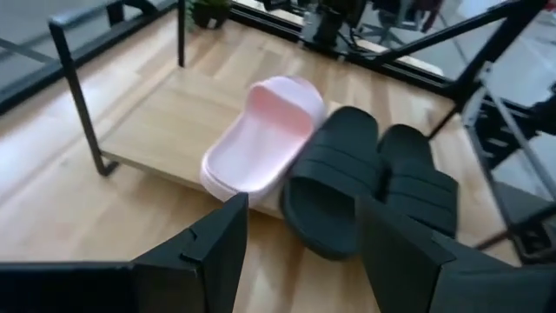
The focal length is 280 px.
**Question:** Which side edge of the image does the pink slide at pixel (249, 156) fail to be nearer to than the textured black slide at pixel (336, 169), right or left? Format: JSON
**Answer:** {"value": "right"}

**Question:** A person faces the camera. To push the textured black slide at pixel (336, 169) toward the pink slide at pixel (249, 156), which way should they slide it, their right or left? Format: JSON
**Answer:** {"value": "right"}

